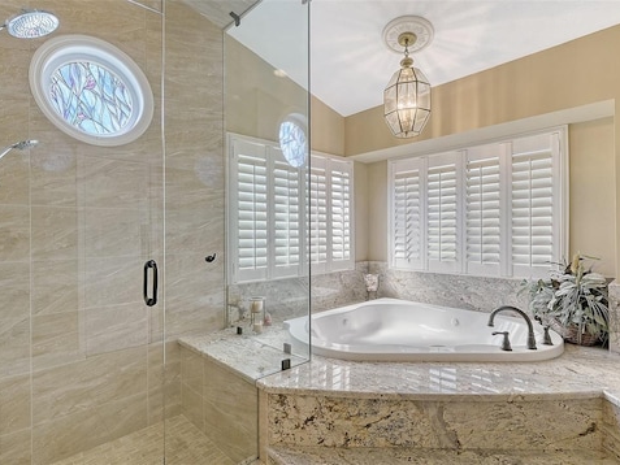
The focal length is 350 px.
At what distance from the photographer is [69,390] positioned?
6.67 feet

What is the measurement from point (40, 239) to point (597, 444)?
300 cm

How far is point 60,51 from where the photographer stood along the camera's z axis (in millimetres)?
2023

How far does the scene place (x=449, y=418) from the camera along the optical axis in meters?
1.63

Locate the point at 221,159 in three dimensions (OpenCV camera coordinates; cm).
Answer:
(-66, -55, 258)

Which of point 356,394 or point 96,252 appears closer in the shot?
point 356,394

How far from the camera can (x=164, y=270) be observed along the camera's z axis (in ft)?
7.88

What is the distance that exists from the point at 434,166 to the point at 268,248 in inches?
71.0

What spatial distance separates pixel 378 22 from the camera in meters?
2.26

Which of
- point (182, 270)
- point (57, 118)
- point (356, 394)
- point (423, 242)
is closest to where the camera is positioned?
point (356, 394)

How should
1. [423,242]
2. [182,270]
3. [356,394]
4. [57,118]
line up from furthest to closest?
[423,242]
[182,270]
[57,118]
[356,394]

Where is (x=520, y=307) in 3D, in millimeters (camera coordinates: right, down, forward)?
(1674, 594, 2802)

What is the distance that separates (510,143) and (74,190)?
3.16 meters

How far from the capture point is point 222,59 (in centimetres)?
255

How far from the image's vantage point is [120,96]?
2298 millimetres

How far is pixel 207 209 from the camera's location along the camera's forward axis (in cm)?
254

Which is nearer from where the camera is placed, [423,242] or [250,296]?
[250,296]

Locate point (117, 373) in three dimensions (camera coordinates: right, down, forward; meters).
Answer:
(-1.23, 0.90, 2.21)

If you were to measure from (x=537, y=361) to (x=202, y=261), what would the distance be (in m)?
2.22

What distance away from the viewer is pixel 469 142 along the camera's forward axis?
3028 millimetres

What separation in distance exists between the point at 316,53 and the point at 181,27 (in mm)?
1003

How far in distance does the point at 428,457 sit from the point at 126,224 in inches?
84.4
